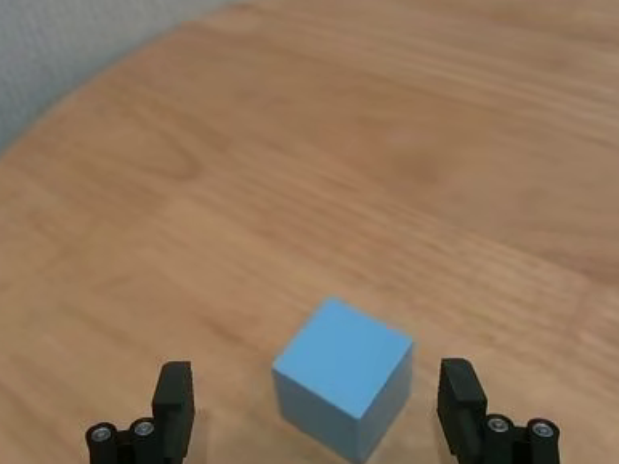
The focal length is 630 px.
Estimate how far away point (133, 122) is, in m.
0.323
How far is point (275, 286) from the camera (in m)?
0.237
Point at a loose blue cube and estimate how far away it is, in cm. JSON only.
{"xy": [343, 378], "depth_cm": 17.2}
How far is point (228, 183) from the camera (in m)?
0.282
